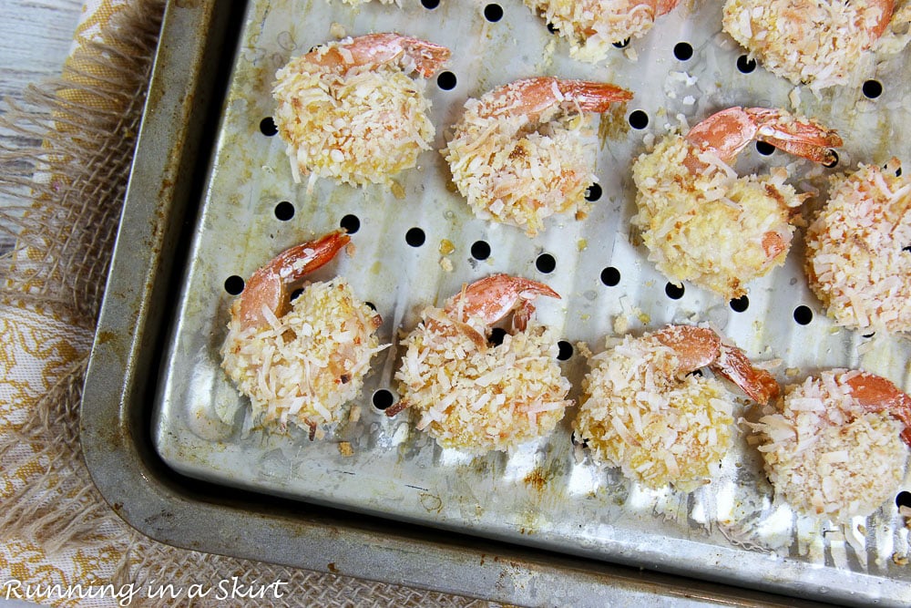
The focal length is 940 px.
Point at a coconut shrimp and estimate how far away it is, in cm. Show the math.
Position in the image: (721, 200)
Edge pixels: (658, 268), (796, 117)
Apparent span = √((796 − 658)² + (268 − 117)²) = 205 px
Actual span ≈ 5.8 cm
Depth = focal length × actual span ÷ apparent span = 940 × 5.8 ÷ 205 = 26.6 cm
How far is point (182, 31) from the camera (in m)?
0.256
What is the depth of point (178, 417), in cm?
26.3
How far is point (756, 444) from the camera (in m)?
0.276
